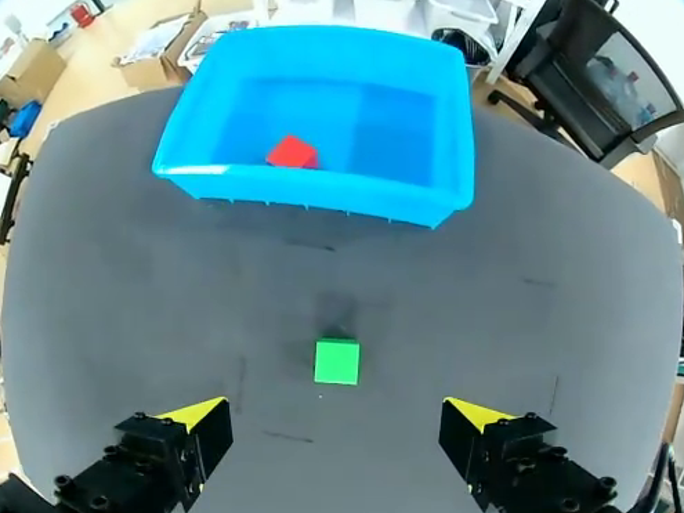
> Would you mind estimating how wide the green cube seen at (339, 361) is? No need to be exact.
31 millimeters
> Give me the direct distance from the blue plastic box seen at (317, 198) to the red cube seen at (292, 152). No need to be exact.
44 millimeters
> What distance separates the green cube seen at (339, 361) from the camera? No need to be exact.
197 millimeters
